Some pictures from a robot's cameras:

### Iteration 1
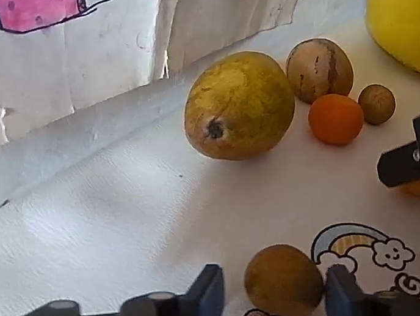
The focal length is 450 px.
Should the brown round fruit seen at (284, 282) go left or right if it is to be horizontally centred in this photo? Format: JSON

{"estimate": "left"}

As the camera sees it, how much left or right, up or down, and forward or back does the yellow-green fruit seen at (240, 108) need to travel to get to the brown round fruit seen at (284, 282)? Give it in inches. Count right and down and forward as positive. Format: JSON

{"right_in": 0.8, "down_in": 2.7, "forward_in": -2.1}


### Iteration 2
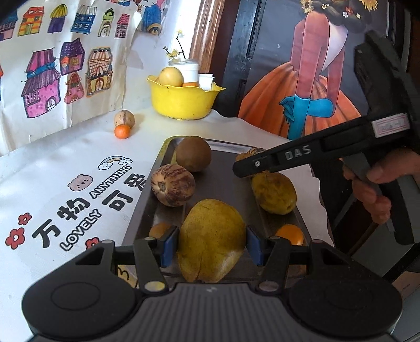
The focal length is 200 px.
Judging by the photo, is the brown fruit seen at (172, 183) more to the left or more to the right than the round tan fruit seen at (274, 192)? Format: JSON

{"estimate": "left"}

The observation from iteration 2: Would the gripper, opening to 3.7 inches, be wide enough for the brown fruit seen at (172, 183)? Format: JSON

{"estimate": true}

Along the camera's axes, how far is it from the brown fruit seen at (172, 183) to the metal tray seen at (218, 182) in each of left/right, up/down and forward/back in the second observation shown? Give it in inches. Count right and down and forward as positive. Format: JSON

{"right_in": 2.1, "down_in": -0.1, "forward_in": 3.4}

